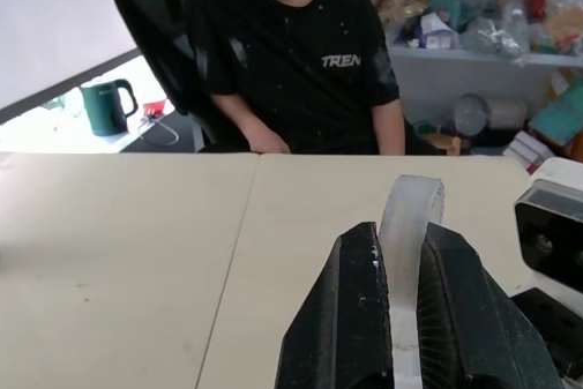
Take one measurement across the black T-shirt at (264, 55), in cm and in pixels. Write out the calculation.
Physical span ≈ 38.7 cm
Edges: (196, 57), (386, 54)
Span in the image = √((386 - 196)² + (57 - 54)²) = 190 px
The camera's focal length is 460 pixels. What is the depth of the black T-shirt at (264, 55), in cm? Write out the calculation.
Distance from the camera = focal length · physical span / span in the image = 460 · 38.7 / 190 = 93.7 cm
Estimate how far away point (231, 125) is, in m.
0.988
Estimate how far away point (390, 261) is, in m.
0.095
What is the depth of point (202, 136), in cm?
107.4
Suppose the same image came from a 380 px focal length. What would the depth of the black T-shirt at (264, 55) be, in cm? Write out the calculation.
Distance from the camera = focal length · physical span / span in the image = 380 · 38.7 / 190 = 77.4 cm
